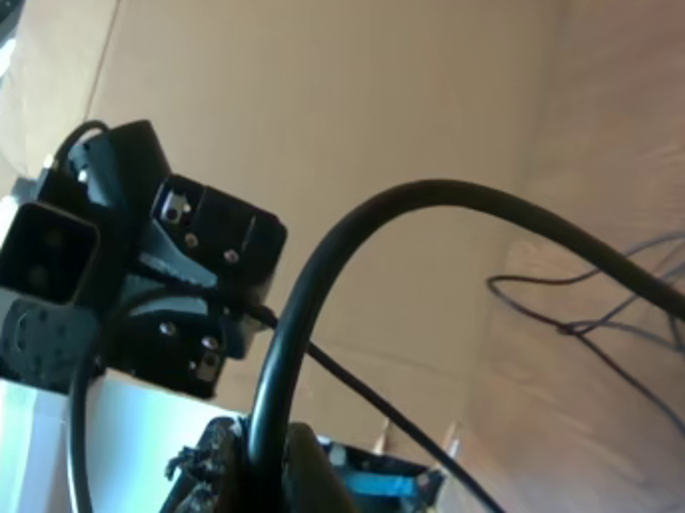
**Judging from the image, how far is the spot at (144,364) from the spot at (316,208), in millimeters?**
Just about 699 millimeters.

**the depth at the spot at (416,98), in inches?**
It's about 39.3 inches away.

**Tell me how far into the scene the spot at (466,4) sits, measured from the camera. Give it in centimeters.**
Around 99.4 centimeters.

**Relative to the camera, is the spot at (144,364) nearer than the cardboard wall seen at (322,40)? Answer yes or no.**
Yes.

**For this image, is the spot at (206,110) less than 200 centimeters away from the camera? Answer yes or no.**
Yes.

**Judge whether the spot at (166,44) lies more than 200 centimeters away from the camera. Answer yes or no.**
No.

